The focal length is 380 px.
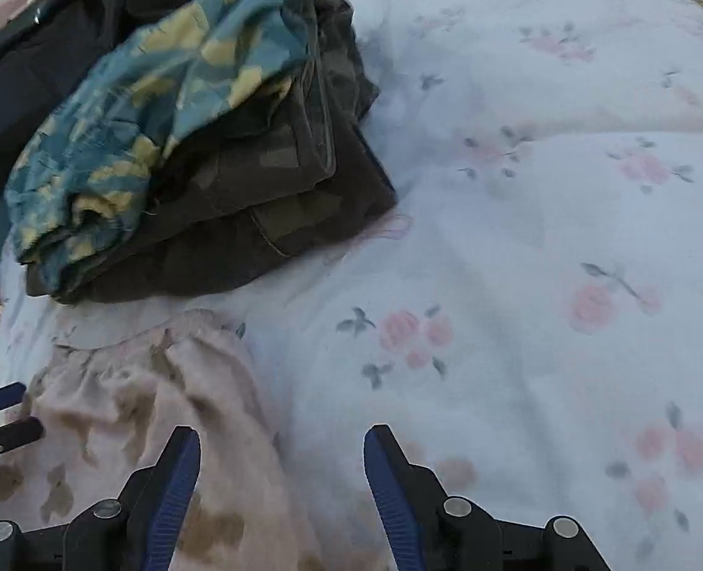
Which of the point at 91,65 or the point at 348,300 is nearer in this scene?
the point at 348,300

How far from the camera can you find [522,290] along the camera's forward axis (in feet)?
0.551

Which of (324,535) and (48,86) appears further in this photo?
(48,86)

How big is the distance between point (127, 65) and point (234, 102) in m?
0.073

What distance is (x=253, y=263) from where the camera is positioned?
0.197 metres

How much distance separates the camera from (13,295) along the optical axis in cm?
30.2

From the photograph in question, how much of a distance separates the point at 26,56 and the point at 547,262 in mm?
644

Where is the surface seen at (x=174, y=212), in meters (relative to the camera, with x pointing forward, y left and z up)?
(0.159, 0.078, 0.035)

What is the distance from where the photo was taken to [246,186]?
0.505 feet

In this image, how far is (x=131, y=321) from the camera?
0.228 meters

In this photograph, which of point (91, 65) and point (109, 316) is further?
point (91, 65)

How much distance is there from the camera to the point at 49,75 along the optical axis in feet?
1.162

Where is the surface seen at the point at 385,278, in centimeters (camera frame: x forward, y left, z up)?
(19.3, -1.7, 0.4)

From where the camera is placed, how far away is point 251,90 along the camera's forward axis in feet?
0.434

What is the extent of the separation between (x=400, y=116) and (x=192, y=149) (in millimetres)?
145

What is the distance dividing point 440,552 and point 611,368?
0.124 m

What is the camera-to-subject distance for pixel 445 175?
20.8cm

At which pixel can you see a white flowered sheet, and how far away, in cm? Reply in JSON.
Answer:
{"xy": [546, 297], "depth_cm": 16.2}
